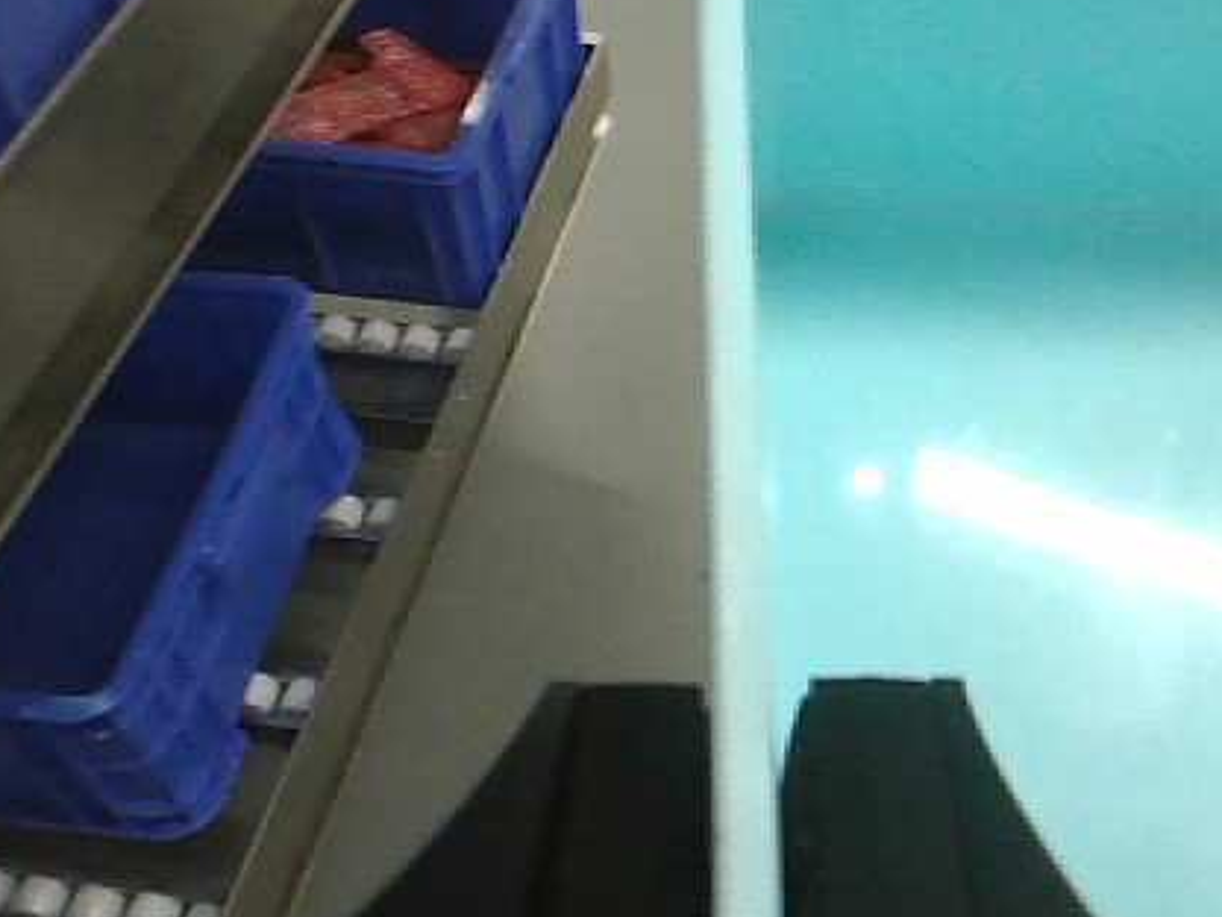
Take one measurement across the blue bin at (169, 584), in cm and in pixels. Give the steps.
Physical size ≈ 33.4 cm
Endpoints: (15, 822), (316, 359)
Size in pixels = √((316 - 15)² + (822 - 359)²) = 552 px
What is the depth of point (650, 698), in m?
0.105
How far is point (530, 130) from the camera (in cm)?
114.7
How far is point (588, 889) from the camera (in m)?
0.088
